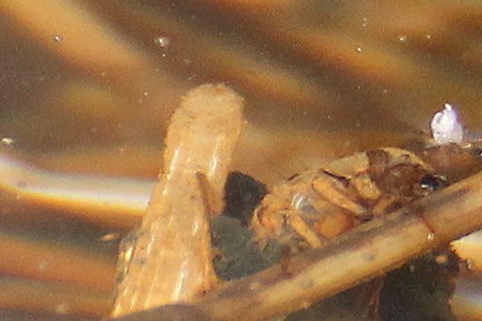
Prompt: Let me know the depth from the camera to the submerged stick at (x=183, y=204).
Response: It's about 6.0cm away.

